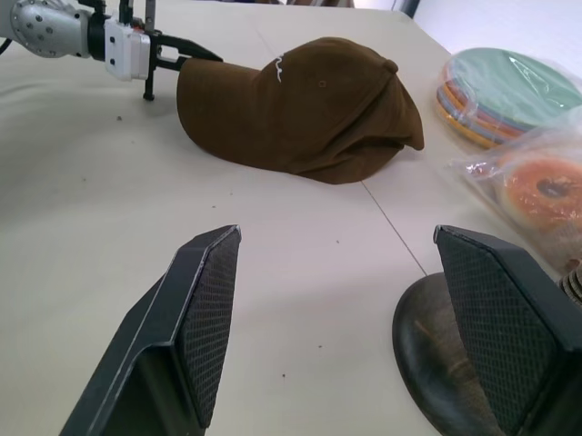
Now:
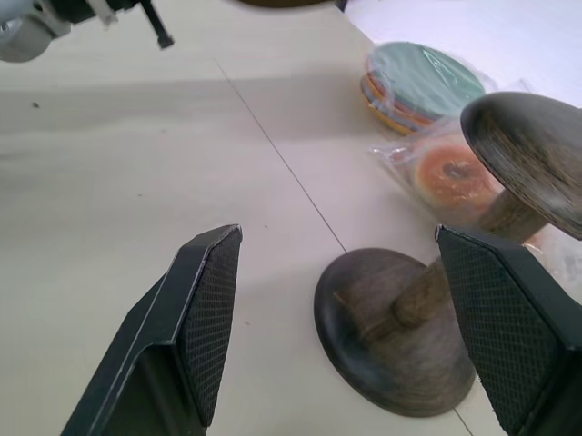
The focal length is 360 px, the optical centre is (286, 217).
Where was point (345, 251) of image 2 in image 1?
[425, 274]
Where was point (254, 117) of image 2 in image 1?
hidden
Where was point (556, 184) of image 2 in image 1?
out of view
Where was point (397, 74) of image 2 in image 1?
[480, 82]
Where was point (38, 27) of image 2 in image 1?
moved
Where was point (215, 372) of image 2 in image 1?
on the gripper
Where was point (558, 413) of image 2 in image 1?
on the gripper
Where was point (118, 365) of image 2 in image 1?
on the gripper
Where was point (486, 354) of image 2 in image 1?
on the gripper
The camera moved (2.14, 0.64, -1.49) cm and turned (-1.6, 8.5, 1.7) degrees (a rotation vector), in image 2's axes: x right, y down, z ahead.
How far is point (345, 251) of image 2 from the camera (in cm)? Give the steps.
Match in image 1: (425, 274)
Lens distortion: small
Corrected for the turn = (425, 274) rotated by (1.6, -8.5, -1.7) degrees = (368, 258)
Shift in x = 368 - 345 = 23 px
Pixels from centre = 368 - 286 = 82 px
Depth = (focal length · move right - pixels from centre · move ahead) / shift = (360 · 2.14 - 82 · (-1.49)) / 23 = (770.4 - (-122.18)) / 23 = 892.58 / 23 = 38.8 cm
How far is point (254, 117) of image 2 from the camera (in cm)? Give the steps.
Match in image 1: hidden, so can't triangulate
Estimated depth ≈ 48.4 cm
